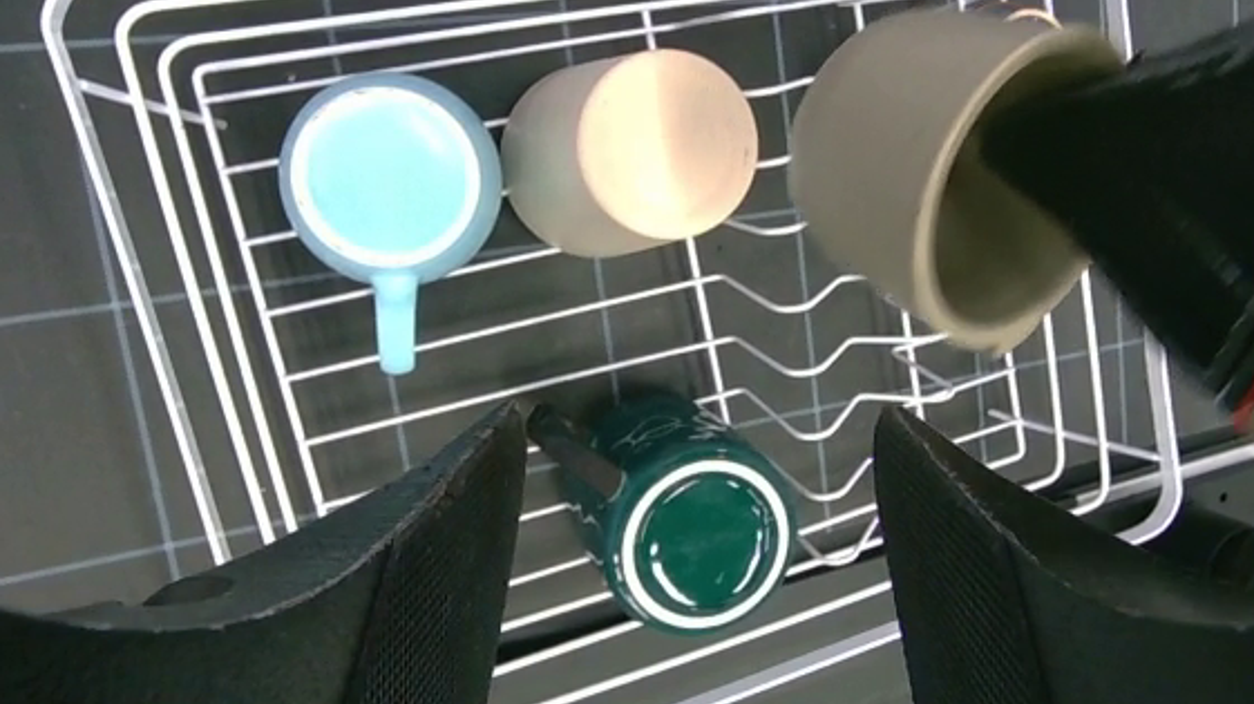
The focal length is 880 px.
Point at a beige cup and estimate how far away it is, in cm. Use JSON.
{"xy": [901, 204], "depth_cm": 16.2}
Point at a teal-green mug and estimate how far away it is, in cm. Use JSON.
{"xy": [682, 508], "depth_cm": 34.4}
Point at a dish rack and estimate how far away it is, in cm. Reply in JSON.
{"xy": [732, 316], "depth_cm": 45.7}
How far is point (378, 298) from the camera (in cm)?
29.9
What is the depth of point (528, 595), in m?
0.44
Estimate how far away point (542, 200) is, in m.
0.33
